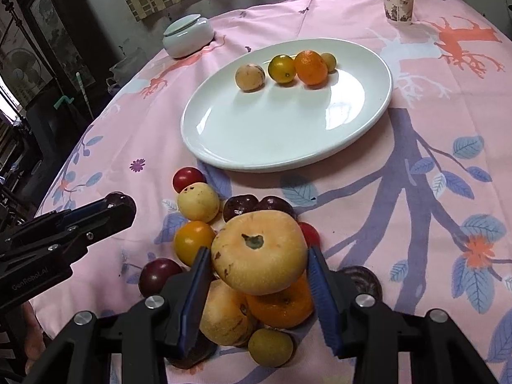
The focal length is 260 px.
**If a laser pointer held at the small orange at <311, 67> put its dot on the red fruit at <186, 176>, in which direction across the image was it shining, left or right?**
left

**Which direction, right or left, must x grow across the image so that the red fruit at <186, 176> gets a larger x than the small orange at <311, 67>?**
left

